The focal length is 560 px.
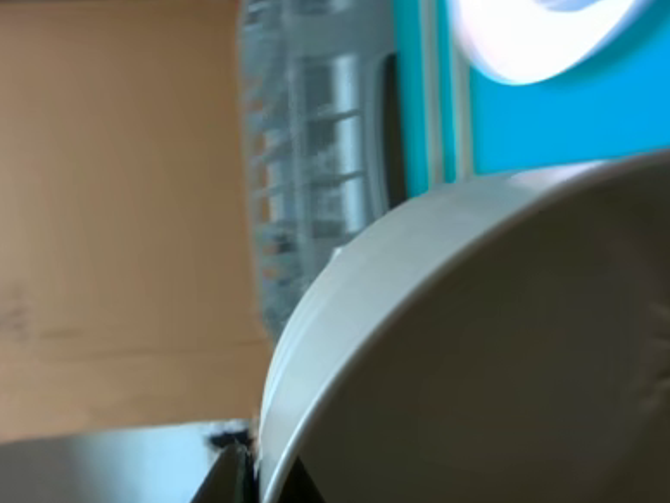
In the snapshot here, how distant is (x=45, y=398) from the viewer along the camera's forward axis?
38.11 inches

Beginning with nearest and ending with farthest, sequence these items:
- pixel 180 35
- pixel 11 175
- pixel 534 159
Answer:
pixel 534 159 < pixel 11 175 < pixel 180 35

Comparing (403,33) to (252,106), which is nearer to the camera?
(403,33)

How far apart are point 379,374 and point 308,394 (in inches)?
1.88

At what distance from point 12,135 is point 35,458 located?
2546 millimetres

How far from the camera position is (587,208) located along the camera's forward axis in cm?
12.0

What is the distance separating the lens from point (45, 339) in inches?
38.03

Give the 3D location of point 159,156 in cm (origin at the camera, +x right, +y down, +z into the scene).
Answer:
(-32.5, -17.6, 101.0)

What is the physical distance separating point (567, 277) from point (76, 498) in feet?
11.219

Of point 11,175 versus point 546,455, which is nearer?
point 546,455

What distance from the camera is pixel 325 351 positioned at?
8.3cm

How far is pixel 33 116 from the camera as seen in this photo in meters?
0.955

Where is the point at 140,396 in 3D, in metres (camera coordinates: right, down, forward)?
(-0.366, 0.274, 1.008)

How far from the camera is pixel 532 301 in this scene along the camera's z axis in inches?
5.12

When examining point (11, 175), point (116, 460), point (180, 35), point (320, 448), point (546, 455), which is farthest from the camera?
point (116, 460)

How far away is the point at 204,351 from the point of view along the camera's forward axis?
103.7 centimetres

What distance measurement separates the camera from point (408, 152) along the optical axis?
48.3cm

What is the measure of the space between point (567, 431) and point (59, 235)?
1001 mm

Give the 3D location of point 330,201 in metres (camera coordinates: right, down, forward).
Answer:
(-0.006, -0.043, 0.495)

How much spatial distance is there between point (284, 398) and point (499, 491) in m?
0.084

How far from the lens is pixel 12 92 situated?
947 millimetres

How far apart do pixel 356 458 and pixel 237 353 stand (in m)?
0.958

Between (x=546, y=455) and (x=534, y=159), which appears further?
(x=534, y=159)
